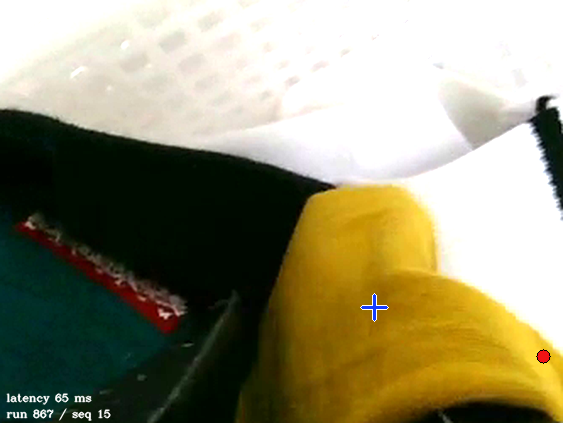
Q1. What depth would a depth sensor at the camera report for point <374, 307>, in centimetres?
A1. 11.1 cm

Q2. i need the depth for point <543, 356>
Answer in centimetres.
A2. 10.4 cm

